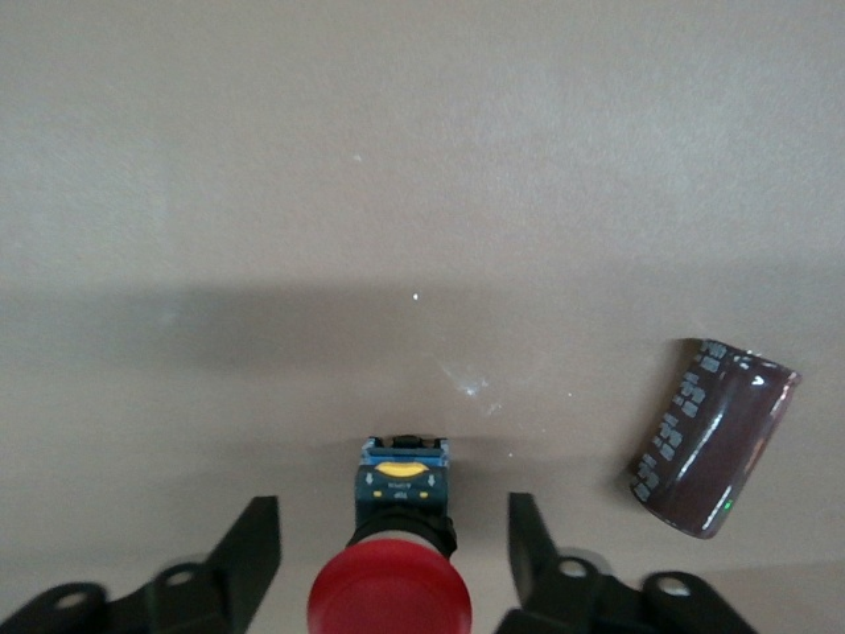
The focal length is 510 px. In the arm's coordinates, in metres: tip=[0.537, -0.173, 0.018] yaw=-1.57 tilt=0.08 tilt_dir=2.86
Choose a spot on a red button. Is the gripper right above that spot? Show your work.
Red button: pixel (388, 600)
Spot straight below the gripper: (400, 480)
Error right in the image ≈ 0.004 m
Error up in the image ≈ 0.012 m, after correcting for the viewing angle (in raw pixels, the point is below the landing spot)
Image right, in the arm's axes = (cos(yaw), sin(yaw)) = (cos(-1.57), sin(-1.57)) = (0.001, -1.000)
Image up, in the arm's axes = (-sin(yaw), cos(yaw)) = (1.000, 0.001)
Move = error right * image right + error up * image up = 0.004 * (0.001, -1.000) + 0.012 * (1.000, 0.001) = (0.012, -0.004) m
Goal = tip + move = (0.537, -0.173) + (0.012, -0.004) = (0.549, -0.177) m
Length of the move = sqrt(0.012^2 + (-0.004)^2) = 0.013 m
Lined up (within 0.02 m)? 0.013 < 0.02, so yes
